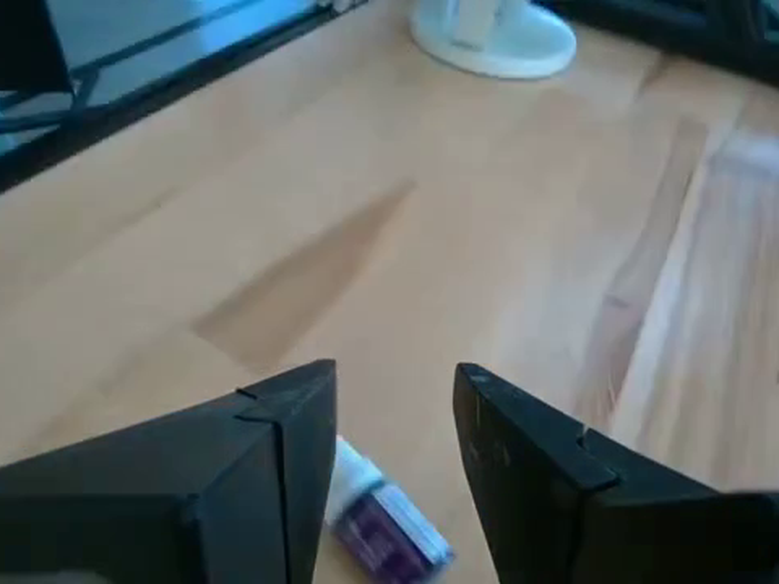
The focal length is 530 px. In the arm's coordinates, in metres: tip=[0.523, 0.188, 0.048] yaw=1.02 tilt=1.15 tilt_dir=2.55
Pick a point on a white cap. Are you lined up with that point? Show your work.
White cap: pixel (354, 471)
Going straight down, the gripper lands at: (382, 456)
Gap right in the picture ≈ -0.006 m
Gap up in the picture ≈ -0.005 m
Picture right, in the arm's axes = (cos(yaw), sin(yaw)) = (cos(1.02), sin(1.02)) = (0.523, 0.852)
Picture up, in the arm's axes = (-sin(yaw), cos(yaw)) = (-0.852, 0.523)
Move = gap right × picture right + gap up × picture up = -0.006 × (0.523, 0.852) + (-0.005) × (-0.852, 0.523) = (0.001, -0.008) m
New position = tip + move = (0.523, 0.188) + (0.001, -0.008) = (0.524, 0.180) m
Length of the move = √(0.001² + (-0.008)²) = 0.008 m
Lined up (within 0.02 m)? 0.008 < 0.02, so yes
